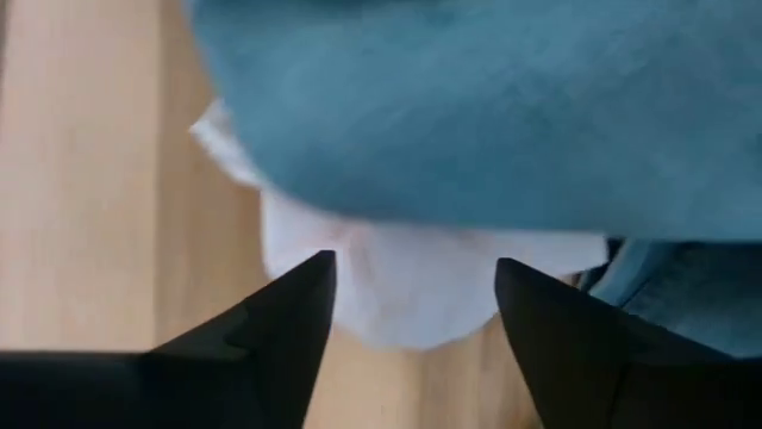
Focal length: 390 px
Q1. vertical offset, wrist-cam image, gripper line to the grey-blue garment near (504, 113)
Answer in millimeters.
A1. In the gripper frame, the vertical correction needed to align with the grey-blue garment near (504, 113) is 46 millimeters up.

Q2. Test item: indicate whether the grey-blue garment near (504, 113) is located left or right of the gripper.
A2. The lateral correction needed for the grey-blue garment near (504, 113) is to the right.

